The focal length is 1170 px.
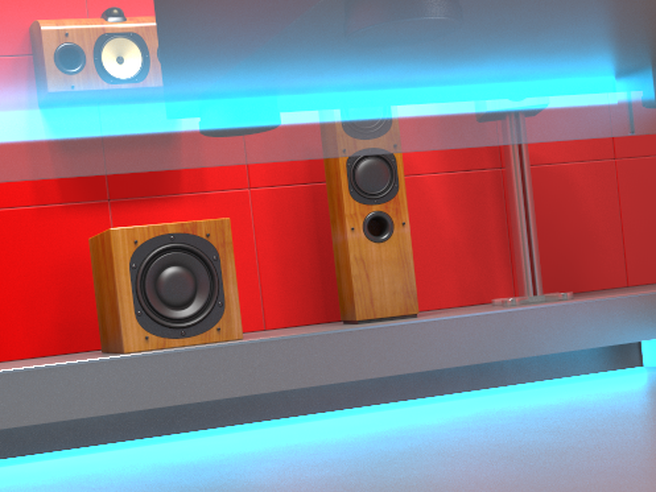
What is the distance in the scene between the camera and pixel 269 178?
414 centimetres

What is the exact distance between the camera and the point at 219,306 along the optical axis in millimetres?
3625

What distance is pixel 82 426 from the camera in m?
3.25

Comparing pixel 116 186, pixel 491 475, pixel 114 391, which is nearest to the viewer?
pixel 491 475

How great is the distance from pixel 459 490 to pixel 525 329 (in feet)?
5.32

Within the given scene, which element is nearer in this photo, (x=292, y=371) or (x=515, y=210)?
(x=292, y=371)

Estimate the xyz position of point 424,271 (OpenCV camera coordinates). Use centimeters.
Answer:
(35, 9, 434)

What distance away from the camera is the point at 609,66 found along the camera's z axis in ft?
2.31

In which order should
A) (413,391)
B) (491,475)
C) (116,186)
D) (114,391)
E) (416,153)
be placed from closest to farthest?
(491,475)
(114,391)
(413,391)
(116,186)
(416,153)

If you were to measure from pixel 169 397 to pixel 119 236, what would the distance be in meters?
0.50

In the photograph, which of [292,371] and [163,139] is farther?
[292,371]

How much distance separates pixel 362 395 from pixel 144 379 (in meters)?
0.75

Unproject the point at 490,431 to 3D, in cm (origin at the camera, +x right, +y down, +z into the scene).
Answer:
(37, 43, 270)

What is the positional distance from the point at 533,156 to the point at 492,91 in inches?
152

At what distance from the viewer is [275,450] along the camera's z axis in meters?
2.76

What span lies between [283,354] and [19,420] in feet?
2.47

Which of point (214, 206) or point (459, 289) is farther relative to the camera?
point (459, 289)

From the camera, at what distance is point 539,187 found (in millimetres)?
4538

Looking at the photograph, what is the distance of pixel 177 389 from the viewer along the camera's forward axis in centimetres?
316

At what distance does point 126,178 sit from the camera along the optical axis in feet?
13.0

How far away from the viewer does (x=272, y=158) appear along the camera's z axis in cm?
96

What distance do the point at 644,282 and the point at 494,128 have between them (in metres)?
3.92

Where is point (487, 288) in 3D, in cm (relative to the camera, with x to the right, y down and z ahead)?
(60, 16, 443)
